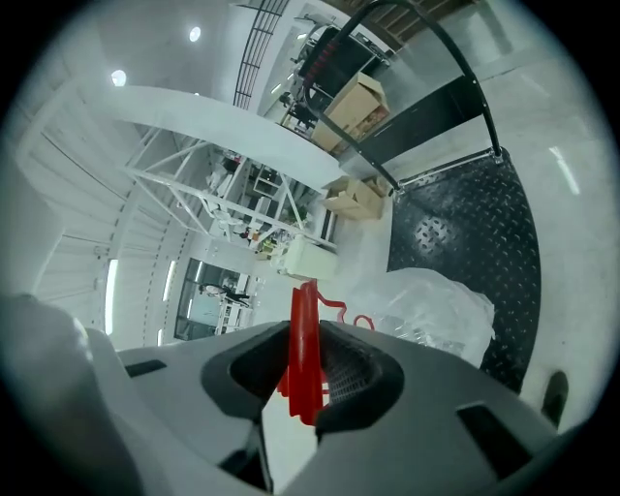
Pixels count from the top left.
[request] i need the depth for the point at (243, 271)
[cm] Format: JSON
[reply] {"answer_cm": 538.5}
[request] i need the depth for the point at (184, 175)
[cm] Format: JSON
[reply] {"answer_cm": 87.8}
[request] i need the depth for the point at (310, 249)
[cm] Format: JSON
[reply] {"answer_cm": 113.0}
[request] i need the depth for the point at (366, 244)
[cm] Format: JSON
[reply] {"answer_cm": 103.3}
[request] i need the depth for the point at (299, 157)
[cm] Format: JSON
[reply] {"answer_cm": 101.0}
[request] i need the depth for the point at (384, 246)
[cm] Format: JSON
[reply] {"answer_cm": 89.5}
